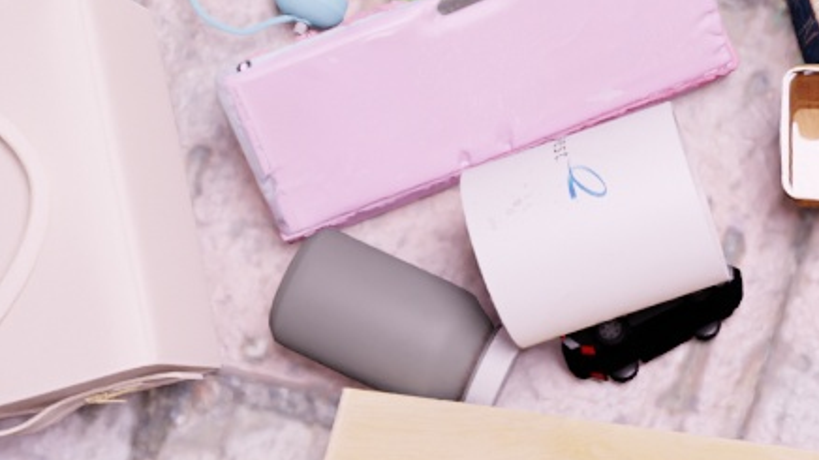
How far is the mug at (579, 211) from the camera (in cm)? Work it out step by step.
Opposite edges: (480, 273), (704, 195)
Actual size ≈ 10.8 cm
Apparent size = √((704 − 480)² + (273 − 195)²) = 237 px
Focal length ≈ 1720 px
Depth = focal length × actual size ÷ apparent size = 1720 × 10.8 ÷ 237 = 78.4 cm
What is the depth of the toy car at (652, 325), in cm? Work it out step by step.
Opposite edges: (565, 365), (743, 292)
Actual size ≈ 9.0 cm
Apparent size = √((743 − 565)² + (365 − 292)²) = 192 px
Depth = focal length × actual size ÷ apparent size = 1720 × 9.0 ÷ 192 = 80.6 cm
